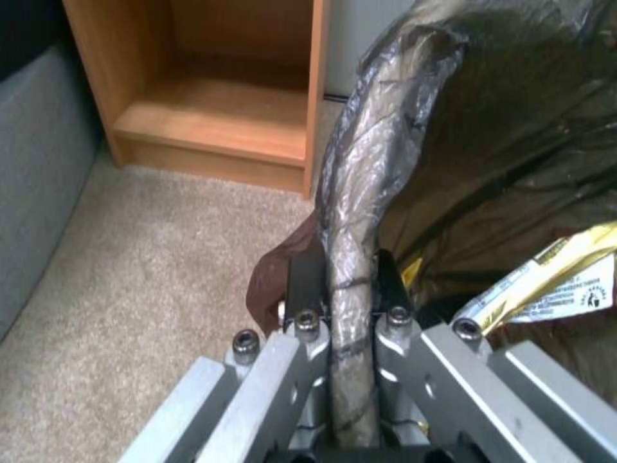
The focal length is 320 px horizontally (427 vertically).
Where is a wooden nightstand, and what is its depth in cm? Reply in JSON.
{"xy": [219, 96], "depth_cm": 66.7}
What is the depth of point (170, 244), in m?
0.520
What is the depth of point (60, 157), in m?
0.488
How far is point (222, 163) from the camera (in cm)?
60.6
